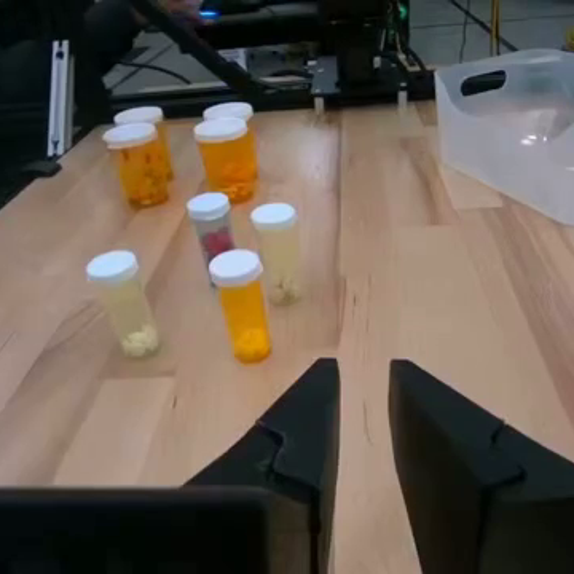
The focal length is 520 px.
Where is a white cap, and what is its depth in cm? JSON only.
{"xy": [236, 268], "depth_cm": 26.4}
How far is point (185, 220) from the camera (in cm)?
45.0
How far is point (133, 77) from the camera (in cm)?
72.1
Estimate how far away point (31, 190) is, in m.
0.537
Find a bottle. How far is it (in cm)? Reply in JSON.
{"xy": [112, 270], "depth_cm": 27.5}
